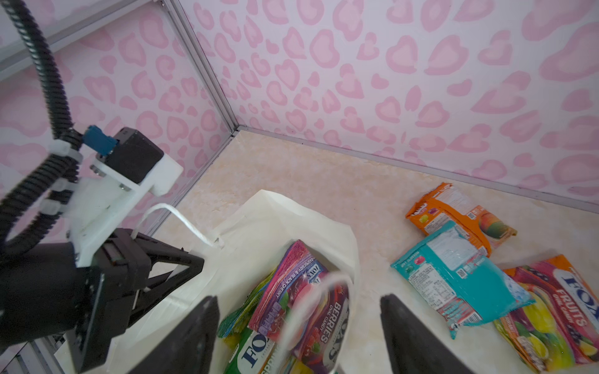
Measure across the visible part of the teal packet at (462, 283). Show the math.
Real span ≈ 12.1 cm
Endpoints: (433, 308), (490, 260)
Span in pixels = sqrt((490 - 433)^2 + (308 - 260)^2) = 75 px
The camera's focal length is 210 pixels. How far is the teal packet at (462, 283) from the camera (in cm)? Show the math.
Distance from the camera = focal length * real span / span in pixels = 210 * 12.1 / 75 = 33.9 cm
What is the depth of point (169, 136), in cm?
64.2
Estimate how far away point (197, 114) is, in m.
0.698
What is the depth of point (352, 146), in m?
0.614
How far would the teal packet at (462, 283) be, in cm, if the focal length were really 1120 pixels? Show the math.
Distance from the camera = focal length * real span / span in pixels = 1120 * 12.1 / 75 = 180.7 cm
